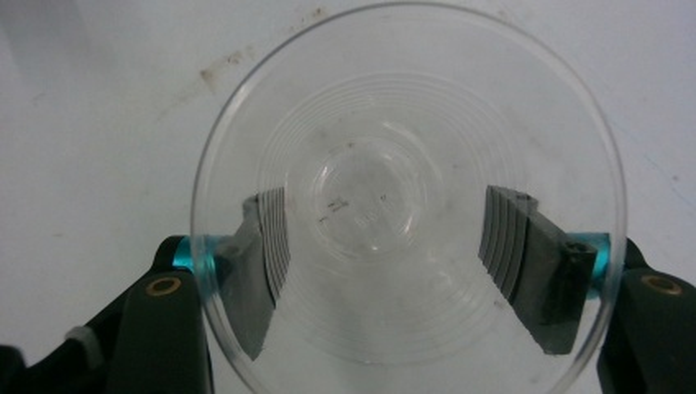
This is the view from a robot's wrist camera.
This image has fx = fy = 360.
- Report the depth value at the spot at (284,209). In meters, please. Number only.
= 0.168
- Tell me: the spot at (567,373) or the spot at (309,94), which is nearer the camera?
= spot at (567,373)
- How far does the camera sit from the spot at (155,50), in meters? Number only.
= 0.190
